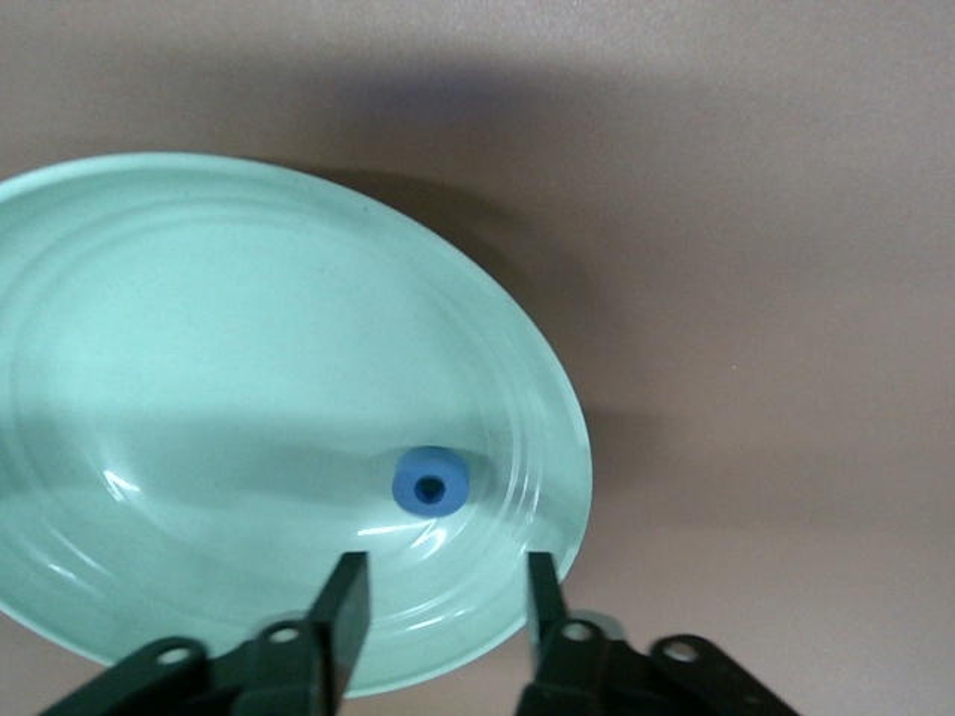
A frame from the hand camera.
1. How far is the green plate at (233, 336) displaced vertically from the end effector's aim, in the end effector frame?
a. up: 7.0 cm b. down: 7.0 cm
a. up: 7.0 cm
2. The gripper needs to line up with the green plate at (233, 336); what side-to-side move does that take?
a. right: 6.0 cm b. left: 6.0 cm
b. left: 6.0 cm
3. How much more forward travel do the fingers need to be level with the green plate at (233, 336)?
0.5 cm.
